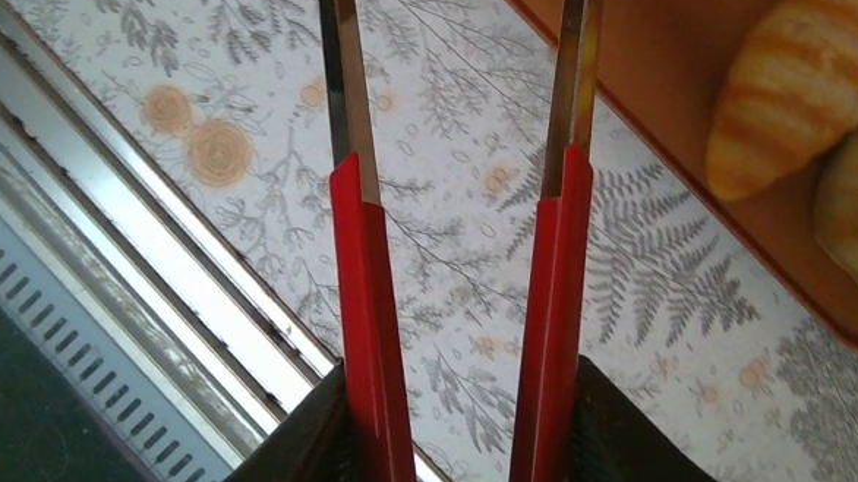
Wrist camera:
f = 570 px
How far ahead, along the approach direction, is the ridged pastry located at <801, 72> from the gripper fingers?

I'd say 0.192 metres.

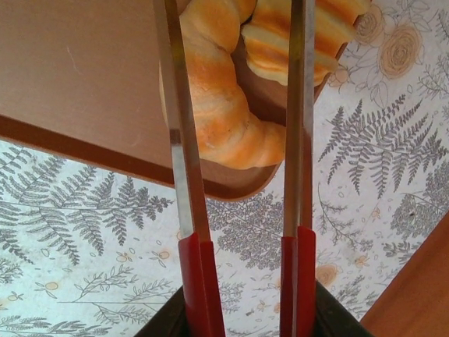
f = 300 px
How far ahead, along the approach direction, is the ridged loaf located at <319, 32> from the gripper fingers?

I'd say 0.118 metres.

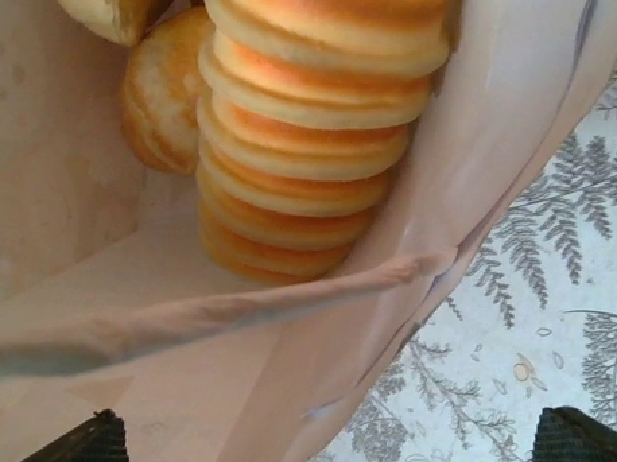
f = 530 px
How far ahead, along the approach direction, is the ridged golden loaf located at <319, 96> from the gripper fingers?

I'd say 0.061 metres.

